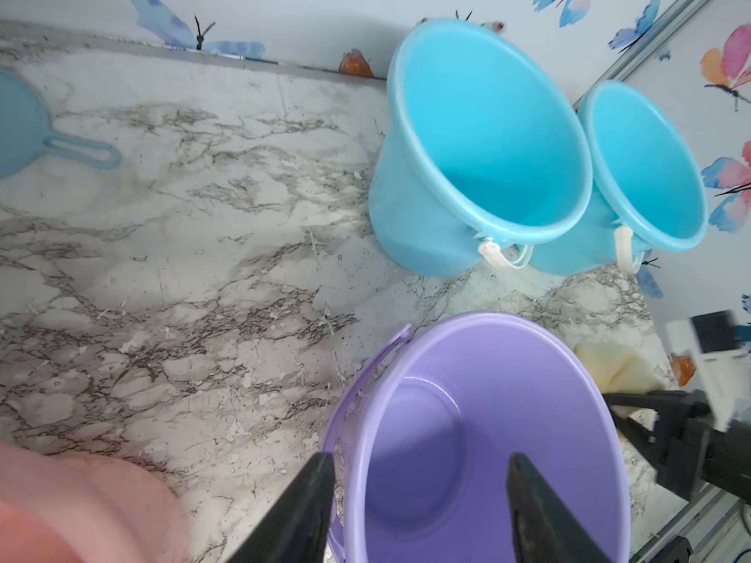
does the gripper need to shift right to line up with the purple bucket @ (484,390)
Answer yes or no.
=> yes
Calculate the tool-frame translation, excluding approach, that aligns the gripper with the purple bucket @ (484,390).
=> right: 7.0 cm, down: 14.2 cm
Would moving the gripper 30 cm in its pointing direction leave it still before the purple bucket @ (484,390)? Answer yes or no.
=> no
